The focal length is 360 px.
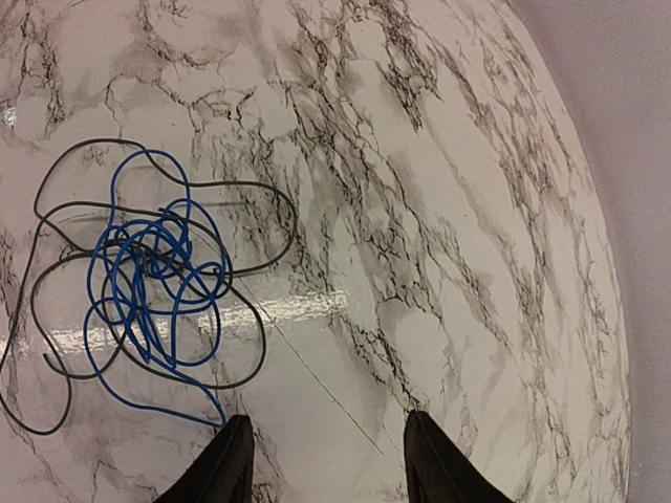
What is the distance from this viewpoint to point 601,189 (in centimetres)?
40.9

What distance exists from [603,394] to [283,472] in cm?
38.7

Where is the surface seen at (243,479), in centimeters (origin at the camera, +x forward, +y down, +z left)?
(8.2, 6.2, 2.3)

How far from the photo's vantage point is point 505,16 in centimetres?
42.3

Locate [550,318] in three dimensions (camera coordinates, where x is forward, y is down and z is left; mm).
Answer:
(299, 67, -216)

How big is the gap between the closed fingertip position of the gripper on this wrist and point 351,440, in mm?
128

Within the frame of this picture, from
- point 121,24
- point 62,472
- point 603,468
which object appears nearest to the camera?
point 62,472

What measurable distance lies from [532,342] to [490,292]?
7.1cm

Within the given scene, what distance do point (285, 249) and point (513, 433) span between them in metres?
0.24

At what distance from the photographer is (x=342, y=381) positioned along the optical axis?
20.8 cm

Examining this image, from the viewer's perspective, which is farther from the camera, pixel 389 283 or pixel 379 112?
pixel 379 112

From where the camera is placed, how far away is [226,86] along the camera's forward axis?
222 millimetres

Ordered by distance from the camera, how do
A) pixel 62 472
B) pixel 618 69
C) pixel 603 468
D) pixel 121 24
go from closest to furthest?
pixel 62 472
pixel 121 24
pixel 603 468
pixel 618 69

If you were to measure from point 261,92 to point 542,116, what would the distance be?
353 mm

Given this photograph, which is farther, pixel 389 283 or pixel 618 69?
pixel 618 69

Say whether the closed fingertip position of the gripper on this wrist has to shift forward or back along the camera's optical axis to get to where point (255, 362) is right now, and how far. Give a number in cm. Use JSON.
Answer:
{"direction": "forward", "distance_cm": 9.8}

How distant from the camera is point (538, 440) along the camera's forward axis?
0.864 feet

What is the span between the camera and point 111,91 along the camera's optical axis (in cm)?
19.0

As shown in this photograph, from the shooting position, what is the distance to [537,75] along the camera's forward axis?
40.5cm

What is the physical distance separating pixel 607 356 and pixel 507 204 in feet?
0.82

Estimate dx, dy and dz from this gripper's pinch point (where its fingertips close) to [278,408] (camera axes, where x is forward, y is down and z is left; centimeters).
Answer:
(9.7, 3.9, 2.9)

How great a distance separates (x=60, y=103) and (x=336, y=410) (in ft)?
0.86

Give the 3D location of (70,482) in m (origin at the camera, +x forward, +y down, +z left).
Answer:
(0.134, 0.128, 0.140)

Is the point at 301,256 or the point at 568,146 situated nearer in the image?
the point at 301,256

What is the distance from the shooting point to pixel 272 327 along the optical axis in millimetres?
200

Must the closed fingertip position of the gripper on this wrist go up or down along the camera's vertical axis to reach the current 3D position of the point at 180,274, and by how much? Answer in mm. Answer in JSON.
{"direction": "up", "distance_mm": 38}

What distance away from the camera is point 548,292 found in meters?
0.30
